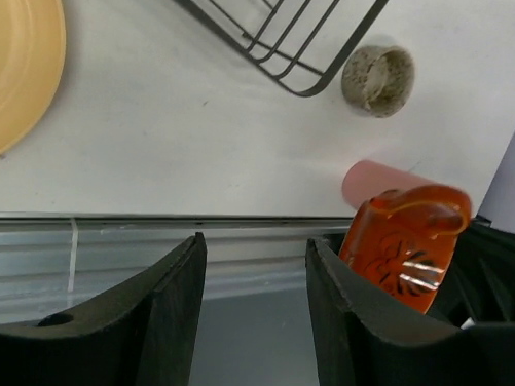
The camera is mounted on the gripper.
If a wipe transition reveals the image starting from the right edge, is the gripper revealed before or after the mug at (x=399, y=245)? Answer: After
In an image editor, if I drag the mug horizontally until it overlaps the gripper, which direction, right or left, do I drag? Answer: Left
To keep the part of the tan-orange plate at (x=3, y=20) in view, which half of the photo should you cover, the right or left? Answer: Right
